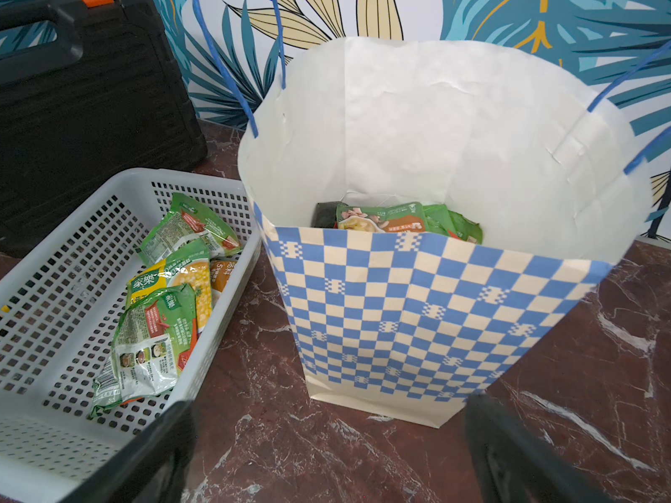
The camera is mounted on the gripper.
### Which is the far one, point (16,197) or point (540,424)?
Point (16,197)

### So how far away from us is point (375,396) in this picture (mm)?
274mm

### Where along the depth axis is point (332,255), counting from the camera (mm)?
149mm

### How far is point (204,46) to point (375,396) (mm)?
728mm

